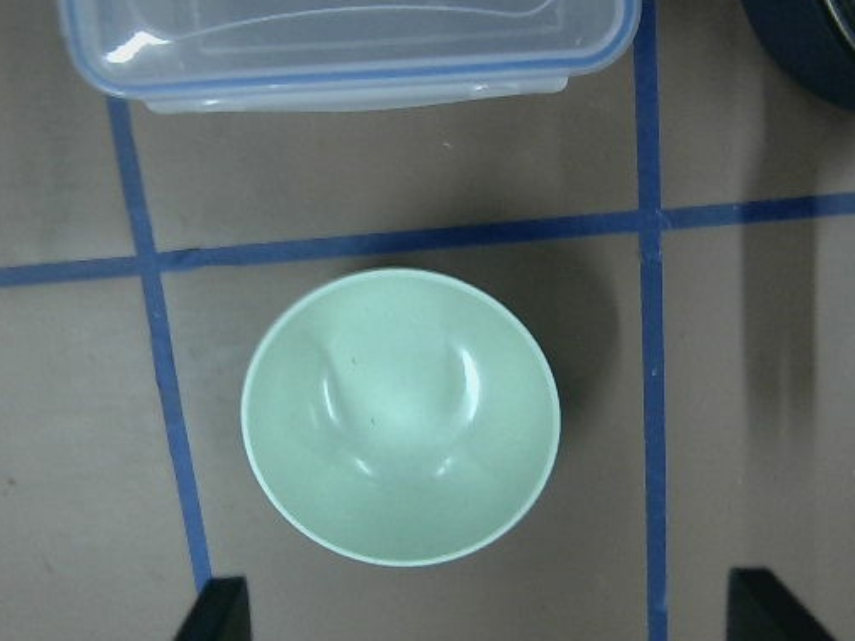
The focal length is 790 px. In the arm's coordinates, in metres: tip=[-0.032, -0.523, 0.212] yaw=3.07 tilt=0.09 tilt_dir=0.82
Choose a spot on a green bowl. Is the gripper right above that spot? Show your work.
Green bowl: at (401, 416)
Where the gripper would land: (478, 352)
Gap right in the picture ~ -0.038 m
Gap up in the picture ~ -0.035 m
Picture right, in the arm's axes = (cos(yaw), sin(yaw)) = (cos(3.07), sin(3.07)) = (-0.997, 0.072)
Picture up, in the arm's axes = (-sin(yaw), cos(yaw)) = (-0.072, -0.997)
Move = gap right * picture right + gap up * picture up = -0.038 * (-0.997, 0.072) + (-0.035) * (-0.072, -0.997) = (0.040, 0.032) m
Target = tip + move = (-0.032, -0.523) + (0.040, 0.032) = (0.008, -0.491) m
Distance to move = sqrt(0.040**2 + 0.032**2) = 0.051 m
Lined up (within 0.02 m)? 0.051 >= 0.02, so no
